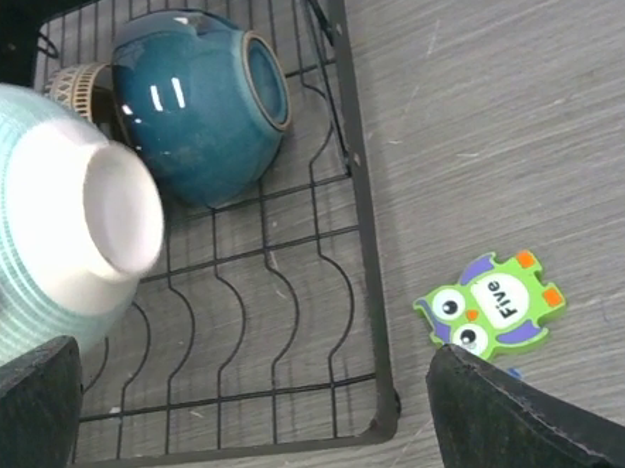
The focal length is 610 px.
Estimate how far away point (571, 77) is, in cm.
36.6
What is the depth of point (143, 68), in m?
0.332
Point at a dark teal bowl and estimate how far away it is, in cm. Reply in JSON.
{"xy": [200, 81], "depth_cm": 32.8}
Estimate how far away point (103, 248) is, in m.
0.200
